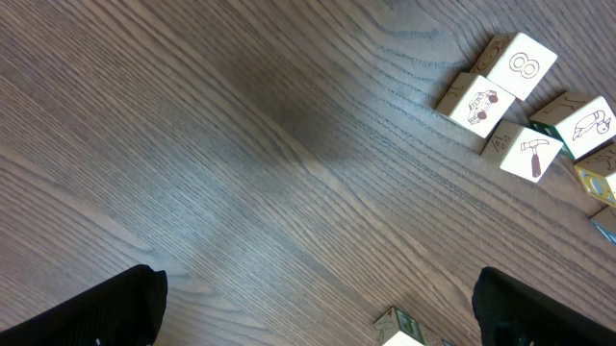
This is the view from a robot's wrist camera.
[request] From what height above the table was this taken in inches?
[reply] 9.2 inches.
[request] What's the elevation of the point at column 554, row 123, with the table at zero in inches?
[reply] 1.1 inches.
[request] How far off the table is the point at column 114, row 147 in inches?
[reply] 0.0 inches.
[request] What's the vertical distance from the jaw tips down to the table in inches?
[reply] 6.1 inches.
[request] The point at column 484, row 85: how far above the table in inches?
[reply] 1.2 inches.
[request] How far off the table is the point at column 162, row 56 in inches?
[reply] 0.0 inches.
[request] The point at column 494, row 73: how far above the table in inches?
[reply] 1.2 inches.
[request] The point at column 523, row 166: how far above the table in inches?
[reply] 1.2 inches.
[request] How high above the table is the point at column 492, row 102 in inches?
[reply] 1.2 inches.
